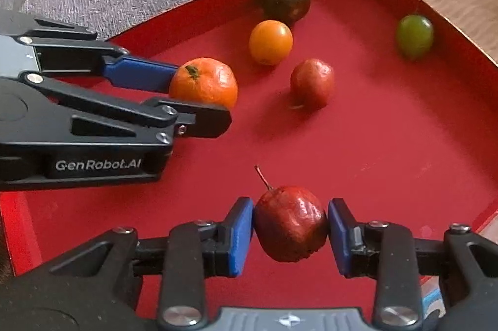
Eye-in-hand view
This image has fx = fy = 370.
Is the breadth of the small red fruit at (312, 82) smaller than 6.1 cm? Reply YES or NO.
YES
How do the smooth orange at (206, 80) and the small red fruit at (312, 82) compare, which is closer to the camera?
smooth orange
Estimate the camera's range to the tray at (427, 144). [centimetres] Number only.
23.1
